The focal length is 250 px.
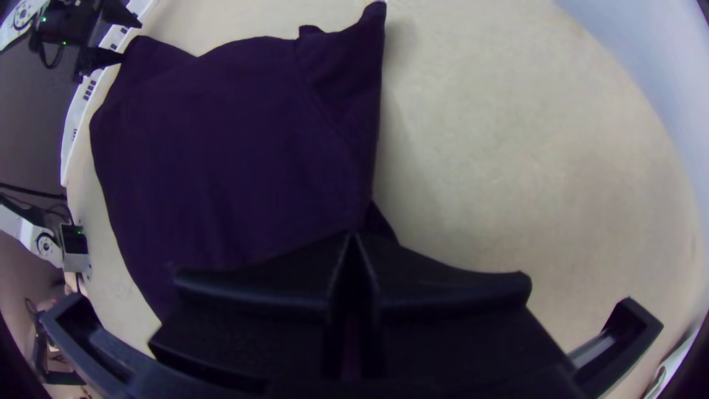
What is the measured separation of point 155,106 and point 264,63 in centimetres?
13.7

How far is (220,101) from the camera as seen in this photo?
17.7 cm

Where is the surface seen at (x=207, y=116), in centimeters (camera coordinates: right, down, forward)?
(-12.0, -4.3, 17.8)

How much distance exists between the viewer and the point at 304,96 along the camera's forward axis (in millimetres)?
155

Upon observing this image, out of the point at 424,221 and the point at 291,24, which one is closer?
the point at 424,221

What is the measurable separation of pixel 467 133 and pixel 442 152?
0.067 ft

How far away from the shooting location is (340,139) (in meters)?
0.15

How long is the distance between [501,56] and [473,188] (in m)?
0.10

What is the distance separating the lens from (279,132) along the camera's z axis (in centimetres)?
16.0

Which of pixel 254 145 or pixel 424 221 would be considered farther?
pixel 254 145

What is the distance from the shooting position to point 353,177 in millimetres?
144

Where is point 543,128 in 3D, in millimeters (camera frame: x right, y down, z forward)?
(123, -26, 131)

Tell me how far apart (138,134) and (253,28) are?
0.16m

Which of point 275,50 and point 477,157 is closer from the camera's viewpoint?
point 477,157

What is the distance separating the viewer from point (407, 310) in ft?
0.12

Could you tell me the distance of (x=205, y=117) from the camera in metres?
0.18

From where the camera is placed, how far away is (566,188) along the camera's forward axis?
12.1 centimetres

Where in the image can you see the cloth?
(230, 163)
